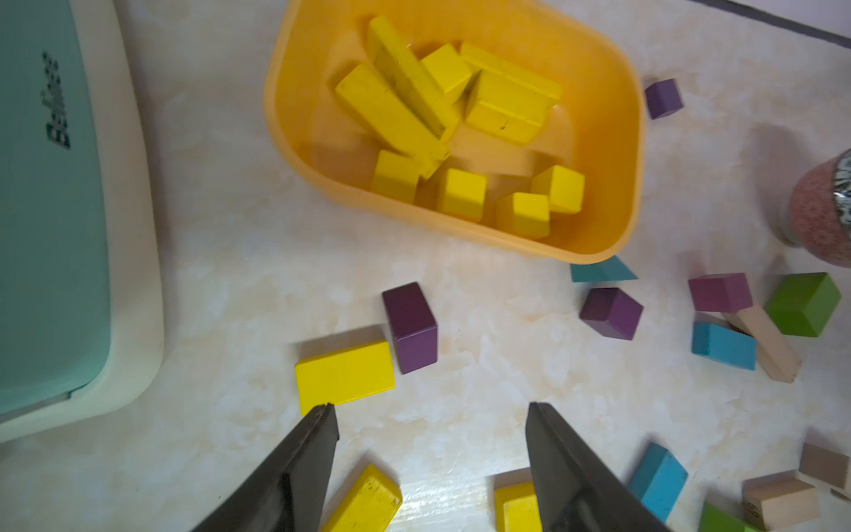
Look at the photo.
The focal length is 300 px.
In the real world, how wide is the long yellow block @ (338, 377)? Answer in mm.
31

Estimate how far the long yellow block @ (338, 377) lies from the orange tub @ (592, 137) in the physical scene. Answer in mm.
269

Compute the depth of the orange tub @ (592, 137) in camera coordinates. Answer in mm.
256

What length does the long yellow block @ (338, 377) have? Answer in mm.
60

